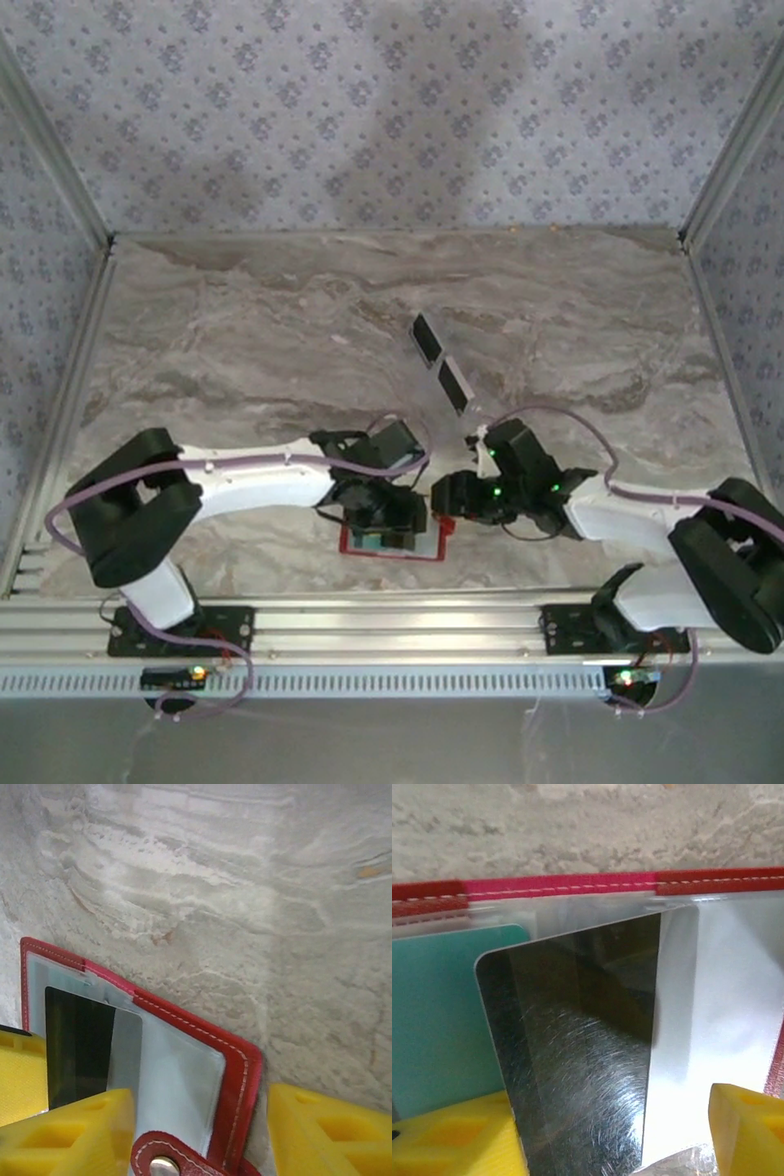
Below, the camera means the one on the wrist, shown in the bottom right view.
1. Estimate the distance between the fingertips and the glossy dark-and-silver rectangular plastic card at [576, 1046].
3.0 cm.
